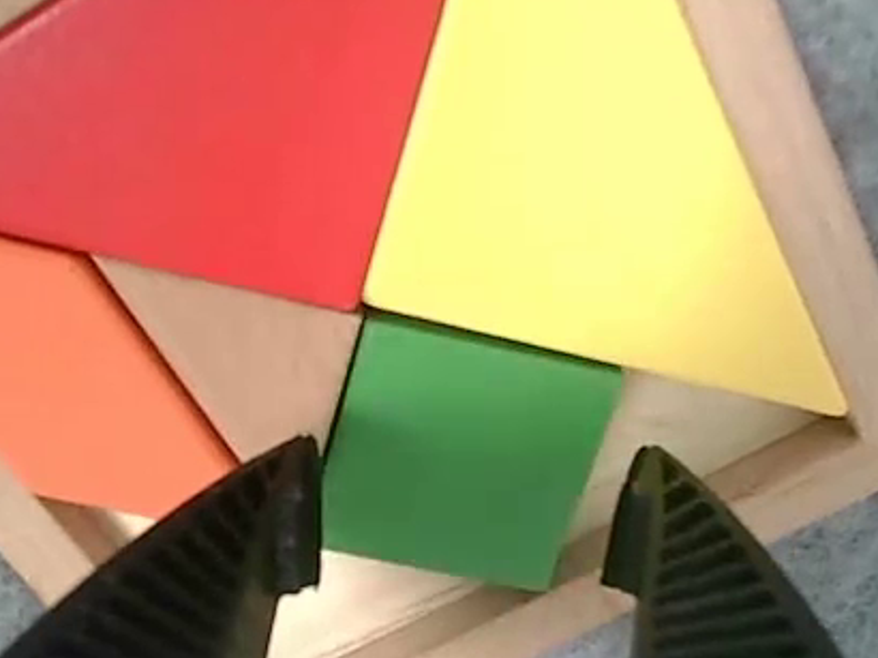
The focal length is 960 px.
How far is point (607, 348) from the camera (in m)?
0.134
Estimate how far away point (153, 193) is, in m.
0.123
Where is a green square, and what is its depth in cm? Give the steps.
Position in the image: (467, 449)
Opposite edges: (338, 426), (586, 485)
Apparent span = √((586 - 338)² + (485 - 426)²) = 255 px
True span ≈ 3.7 cm
Depth = focal length · true span / apparent span = 960 · 3.7 / 255 = 13.9 cm
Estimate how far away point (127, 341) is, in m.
0.130
